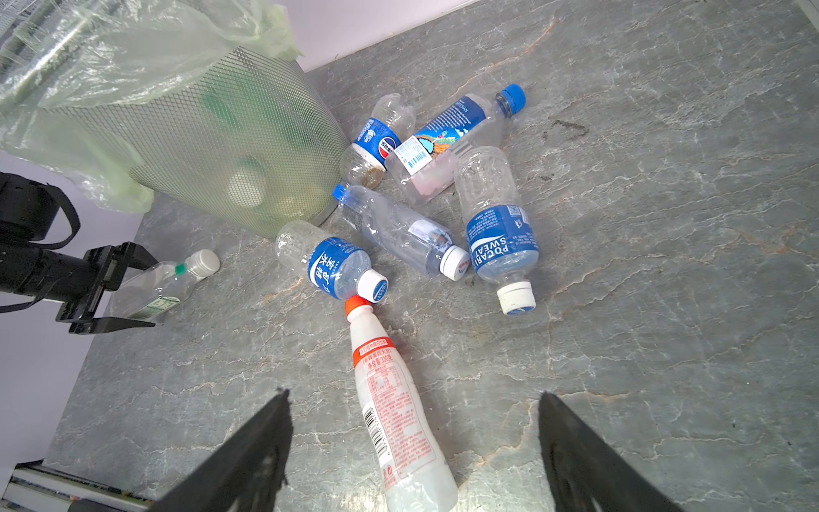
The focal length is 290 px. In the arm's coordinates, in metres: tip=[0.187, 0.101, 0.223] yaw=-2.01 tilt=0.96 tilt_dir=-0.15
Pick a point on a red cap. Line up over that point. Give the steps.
Red cap: pixel (356, 303)
Going straight down, the gripper lands at: (496, 395)
Gap right in the picture ≈ -0.142 m
Gap up in the picture ≈ 0.090 m
Picture right, in the arm's axes = (cos(yaw), sin(yaw)) = (cos(-2.01), sin(-2.01)) = (-0.425, -0.905)
Picture up, in the arm's axes = (-sin(yaw), cos(yaw)) = (0.905, -0.425)
Move = gap right · picture right + gap up · picture up = -0.142 · (-0.425, -0.905) + 0.090 · (0.905, -0.425) = (0.142, 0.090) m
New position = tip + move = (0.187, 0.101) + (0.142, 0.090) = (0.329, 0.191) m
Length of the move = √(0.142² + 0.090²) = 0.168 m
Already lined up (within 0.02 m)? 0.168 ≥ 0.02, so no
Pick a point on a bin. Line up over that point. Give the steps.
Bin: pixel (212, 132)
Going straight down, the gripper lands at: (496, 395)
Gap right in the picture ≈ -0.219 m
Gap up in the picture ≈ 0.219 m
Picture right, in the arm's axes = (cos(yaw), sin(yaw)) = (cos(-2.01), sin(-2.01)) = (-0.425, -0.905)
Picture up, in the arm's axes = (-sin(yaw), cos(yaw)) = (0.905, -0.425)
Move = gap right · picture right + gap up · picture up = -0.219 · (-0.425, -0.905) + 0.219 · (0.905, -0.425) = (0.291, 0.105) m
New position = tip + move = (0.187, 0.101) + (0.291, 0.105) = (0.478, 0.206) m
Length of the move = √(0.291² + 0.105²) = 0.309 m
Already lined up (within 0.02 m)? 0.309 ≥ 0.02, so no
